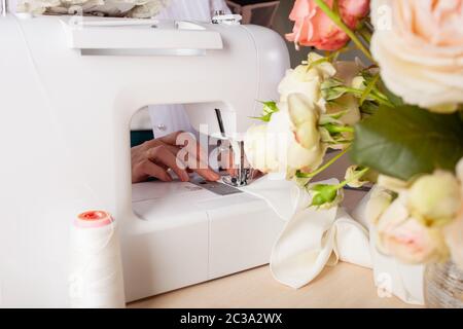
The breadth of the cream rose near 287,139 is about 2 in.
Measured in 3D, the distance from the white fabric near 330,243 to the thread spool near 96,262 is 12 in.
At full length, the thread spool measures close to 4 in.
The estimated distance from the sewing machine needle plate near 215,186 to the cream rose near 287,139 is 14 in.
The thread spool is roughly 2 in across.
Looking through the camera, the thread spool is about 30 in away.
